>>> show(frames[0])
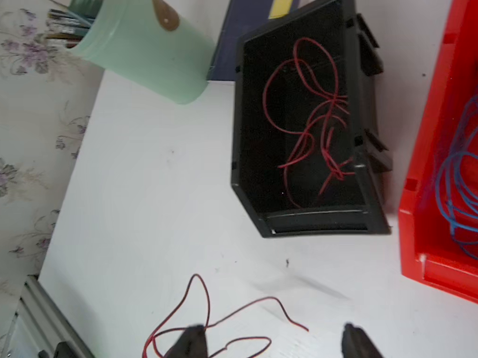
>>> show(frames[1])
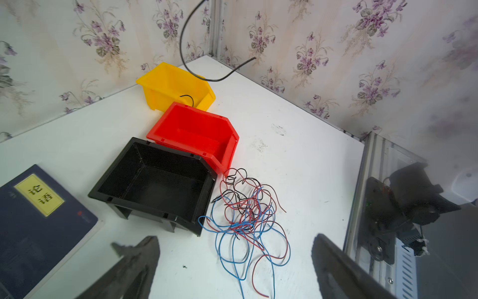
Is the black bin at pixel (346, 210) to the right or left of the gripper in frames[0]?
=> right
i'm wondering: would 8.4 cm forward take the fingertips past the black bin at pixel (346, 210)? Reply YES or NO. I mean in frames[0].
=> NO
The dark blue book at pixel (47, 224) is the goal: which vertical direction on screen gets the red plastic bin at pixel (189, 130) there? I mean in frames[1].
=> down
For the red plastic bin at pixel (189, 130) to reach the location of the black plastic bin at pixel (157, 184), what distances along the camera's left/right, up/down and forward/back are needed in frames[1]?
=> left by 4.5 cm, down by 11.7 cm, back by 9.2 cm
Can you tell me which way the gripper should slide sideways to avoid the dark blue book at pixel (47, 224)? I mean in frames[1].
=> right
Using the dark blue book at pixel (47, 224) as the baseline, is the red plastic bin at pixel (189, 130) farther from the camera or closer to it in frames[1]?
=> farther
